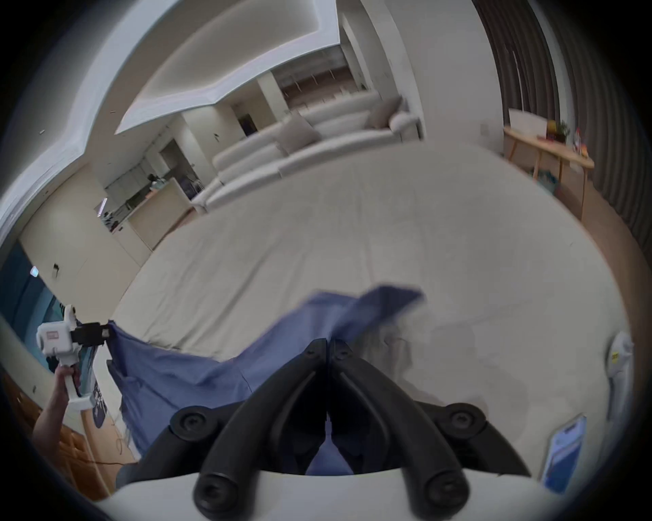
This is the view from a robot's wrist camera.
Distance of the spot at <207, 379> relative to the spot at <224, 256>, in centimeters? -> 43.1 centimeters
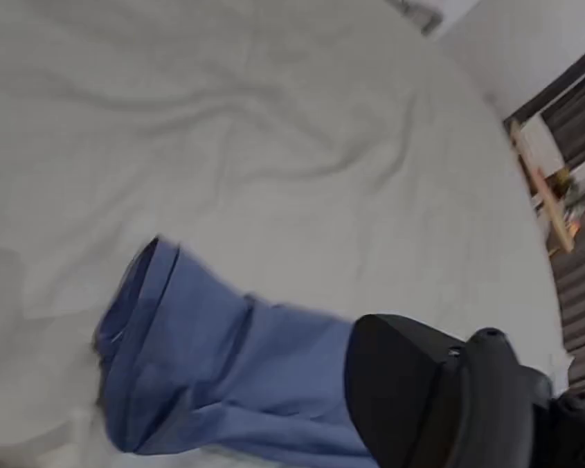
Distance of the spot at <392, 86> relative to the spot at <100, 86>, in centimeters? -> 66.1 centimeters
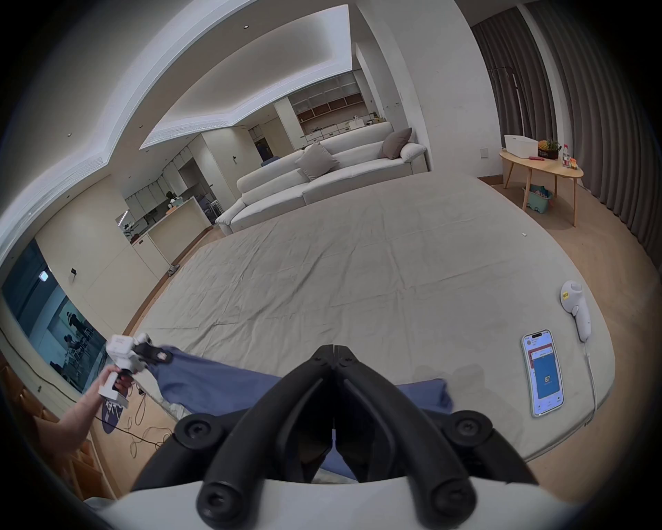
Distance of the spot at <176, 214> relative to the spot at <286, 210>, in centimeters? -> 318.8 centimeters
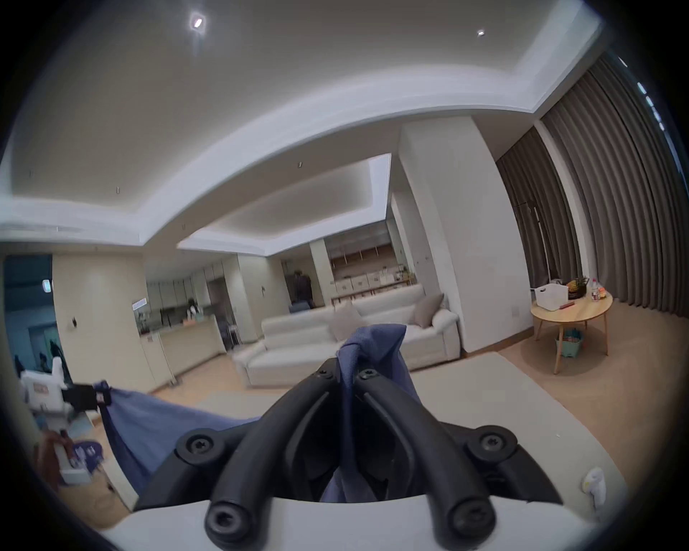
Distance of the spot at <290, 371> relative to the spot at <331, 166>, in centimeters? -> 231.2 centimeters
